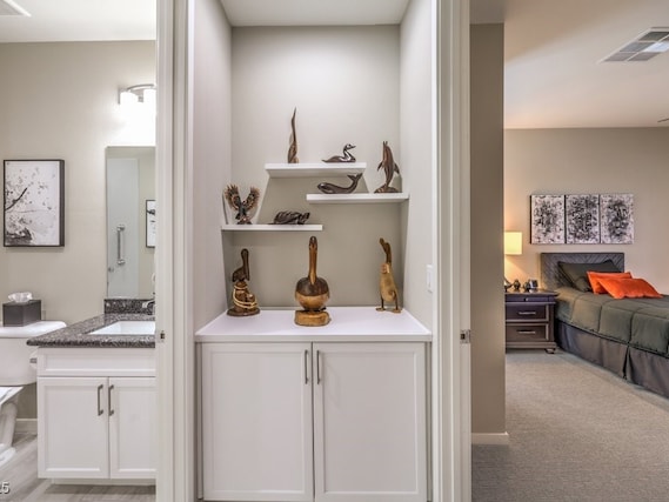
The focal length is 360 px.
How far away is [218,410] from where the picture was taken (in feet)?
5.42

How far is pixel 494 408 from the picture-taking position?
245 cm

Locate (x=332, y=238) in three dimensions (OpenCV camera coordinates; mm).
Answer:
(-19, -83, 2326)

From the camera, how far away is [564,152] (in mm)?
5088

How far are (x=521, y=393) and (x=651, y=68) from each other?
3133 mm

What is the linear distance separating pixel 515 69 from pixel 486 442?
303 cm

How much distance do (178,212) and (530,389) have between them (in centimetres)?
343

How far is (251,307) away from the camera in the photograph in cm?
208

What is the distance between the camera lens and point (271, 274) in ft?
7.57

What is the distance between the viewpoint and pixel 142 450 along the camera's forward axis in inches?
72.4

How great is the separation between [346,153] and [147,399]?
1747 millimetres

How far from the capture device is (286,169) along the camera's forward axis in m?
2.15

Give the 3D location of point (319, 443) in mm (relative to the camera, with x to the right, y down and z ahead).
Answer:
(-73, 883, 1666)

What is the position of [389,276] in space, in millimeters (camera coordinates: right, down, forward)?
(317, 150, 2130)

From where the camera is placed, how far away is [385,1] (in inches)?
82.2

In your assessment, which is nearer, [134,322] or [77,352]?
[77,352]

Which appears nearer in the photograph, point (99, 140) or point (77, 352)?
point (77, 352)

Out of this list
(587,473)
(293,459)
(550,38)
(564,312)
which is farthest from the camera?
(564,312)

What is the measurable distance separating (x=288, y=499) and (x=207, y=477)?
385 millimetres

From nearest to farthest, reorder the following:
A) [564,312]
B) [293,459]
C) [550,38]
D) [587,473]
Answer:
[293,459] → [587,473] → [550,38] → [564,312]

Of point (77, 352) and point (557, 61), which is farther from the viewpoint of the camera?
point (557, 61)

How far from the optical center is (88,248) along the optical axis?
2390 millimetres

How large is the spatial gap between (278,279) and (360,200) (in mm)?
718
